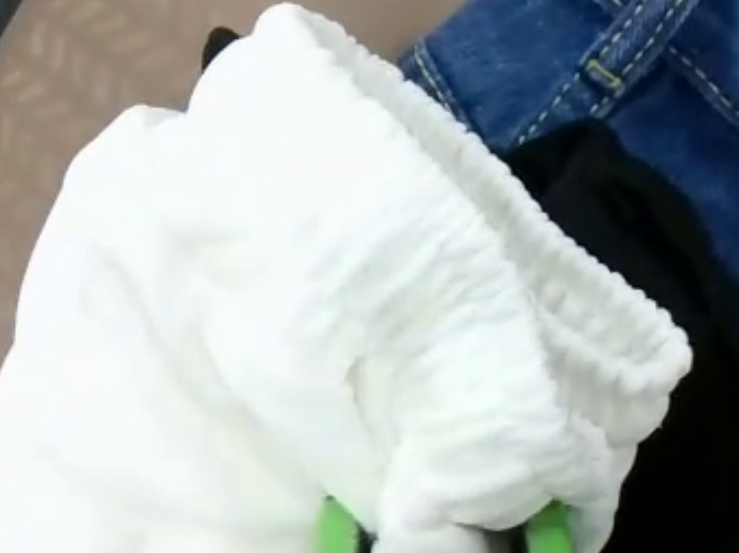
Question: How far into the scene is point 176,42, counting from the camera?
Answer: ~25.0 cm

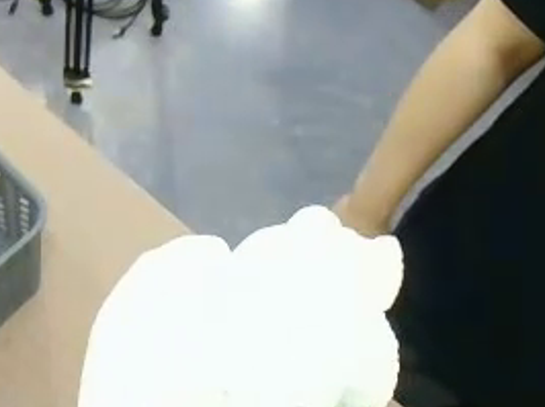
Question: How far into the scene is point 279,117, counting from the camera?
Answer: ~185.0 cm

